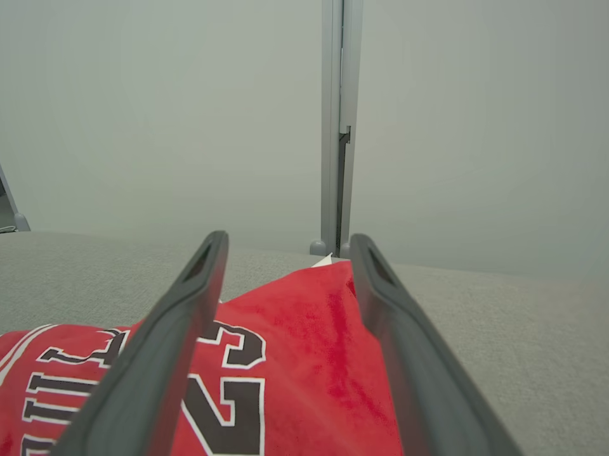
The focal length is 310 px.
**Depth to the point at [586, 401], please. Use cm. No need to be exact.**
22

**Give the 3D distance separating the point at [318, 410] and the point at [393, 137]. Use cm. No need to be exact.**
52

**Check: the point at [393, 137] nearer than 75 cm to camera?**
Yep

**Estimate how far from the lens the point at [345, 88] is. Use cm. No need to be exact.**
58

